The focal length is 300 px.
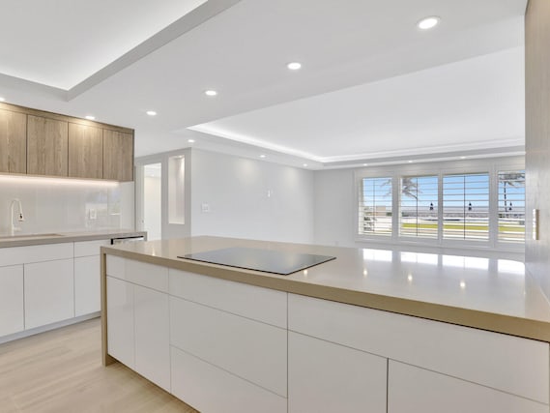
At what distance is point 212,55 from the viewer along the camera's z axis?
6.18ft

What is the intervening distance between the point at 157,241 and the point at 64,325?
1556 mm

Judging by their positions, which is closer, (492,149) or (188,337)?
(188,337)

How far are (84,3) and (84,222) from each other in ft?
8.80

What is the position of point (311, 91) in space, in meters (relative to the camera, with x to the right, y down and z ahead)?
(0.30, -0.96, 2.54)

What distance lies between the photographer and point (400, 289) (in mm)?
1081

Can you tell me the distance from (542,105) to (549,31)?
9.1 inches

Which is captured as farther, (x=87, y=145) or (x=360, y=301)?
(x=87, y=145)

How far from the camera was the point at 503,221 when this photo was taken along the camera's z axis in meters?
5.93

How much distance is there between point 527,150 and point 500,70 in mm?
1668

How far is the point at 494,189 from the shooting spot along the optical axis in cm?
599

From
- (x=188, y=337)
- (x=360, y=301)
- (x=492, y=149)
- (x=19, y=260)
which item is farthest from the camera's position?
(x=492, y=149)

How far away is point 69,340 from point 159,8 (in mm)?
2771

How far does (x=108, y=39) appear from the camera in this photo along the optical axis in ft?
6.79

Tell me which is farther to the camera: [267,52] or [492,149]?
[492,149]

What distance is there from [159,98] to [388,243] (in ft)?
19.7

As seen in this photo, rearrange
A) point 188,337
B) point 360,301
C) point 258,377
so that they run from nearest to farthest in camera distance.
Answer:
point 360,301 < point 258,377 < point 188,337

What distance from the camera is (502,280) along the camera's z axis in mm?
1218

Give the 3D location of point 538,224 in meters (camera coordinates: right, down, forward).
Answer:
(0.94, 0.07, 1.12)

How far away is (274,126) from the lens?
4.40 meters

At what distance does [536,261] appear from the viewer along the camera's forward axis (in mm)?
1159

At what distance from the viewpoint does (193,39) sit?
1.69 metres

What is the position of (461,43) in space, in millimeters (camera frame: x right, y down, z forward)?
(1092, -960, 1824)
